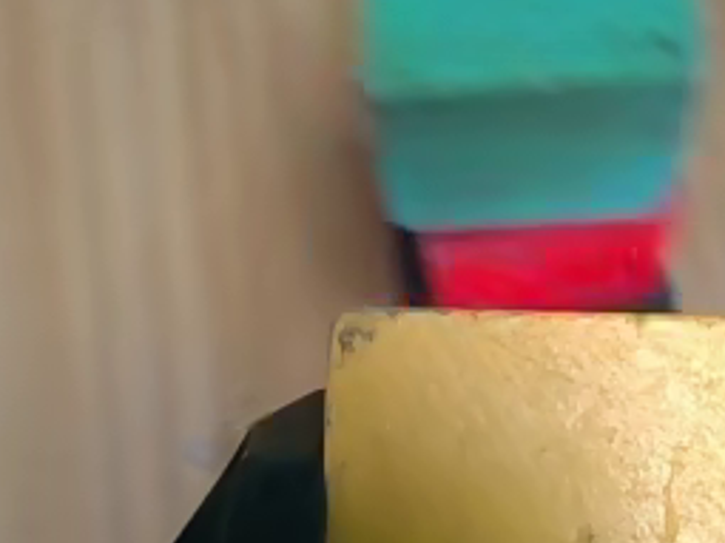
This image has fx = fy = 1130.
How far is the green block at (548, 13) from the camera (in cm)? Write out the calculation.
True span ≈ 4.0 cm
Edge pixels: (364, 27), (698, 3)
Span in the image = sqrt((698 - 364)^2 + (27 - 3)^2) = 335 px
Distance = focal length * true span / span in the image = 1130 * 4.0 / 335 = 13.5 cm
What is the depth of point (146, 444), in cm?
20.3
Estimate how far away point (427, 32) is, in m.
0.134
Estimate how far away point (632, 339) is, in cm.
10.1
